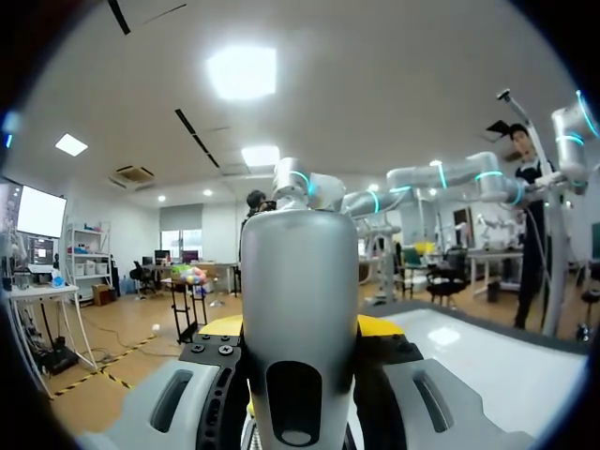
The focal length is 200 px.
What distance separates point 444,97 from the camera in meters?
1.551

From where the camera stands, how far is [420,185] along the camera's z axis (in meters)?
0.666

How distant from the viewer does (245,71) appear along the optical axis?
1277 millimetres

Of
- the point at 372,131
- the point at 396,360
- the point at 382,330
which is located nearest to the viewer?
the point at 396,360

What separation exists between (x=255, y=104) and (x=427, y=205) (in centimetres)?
464.9

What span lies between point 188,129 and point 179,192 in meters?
2.463

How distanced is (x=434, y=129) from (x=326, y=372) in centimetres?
337.2

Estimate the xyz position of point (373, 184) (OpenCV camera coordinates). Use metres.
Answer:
(1.669, -1.146, 4.523)

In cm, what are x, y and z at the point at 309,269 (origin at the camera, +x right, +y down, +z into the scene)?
(0.2, 1.3, 6.9)

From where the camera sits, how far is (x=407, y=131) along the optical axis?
8.012 feet

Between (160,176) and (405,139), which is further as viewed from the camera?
(160,176)

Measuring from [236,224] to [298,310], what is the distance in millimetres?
5096

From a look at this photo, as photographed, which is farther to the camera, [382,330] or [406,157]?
[406,157]

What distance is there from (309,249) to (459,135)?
3750 mm

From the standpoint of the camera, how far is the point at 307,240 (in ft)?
0.230

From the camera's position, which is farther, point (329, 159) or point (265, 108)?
point (329, 159)

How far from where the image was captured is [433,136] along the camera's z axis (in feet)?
8.054

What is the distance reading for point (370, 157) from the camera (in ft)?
10.940

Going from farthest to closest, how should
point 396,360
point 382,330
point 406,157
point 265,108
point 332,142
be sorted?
point 406,157
point 332,142
point 265,108
point 382,330
point 396,360

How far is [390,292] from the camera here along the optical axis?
2100 mm

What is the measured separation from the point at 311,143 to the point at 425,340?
3019mm

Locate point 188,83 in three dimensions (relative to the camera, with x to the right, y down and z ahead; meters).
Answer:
(-1.153, -1.472, 1.309)

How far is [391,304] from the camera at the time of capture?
73.3 centimetres
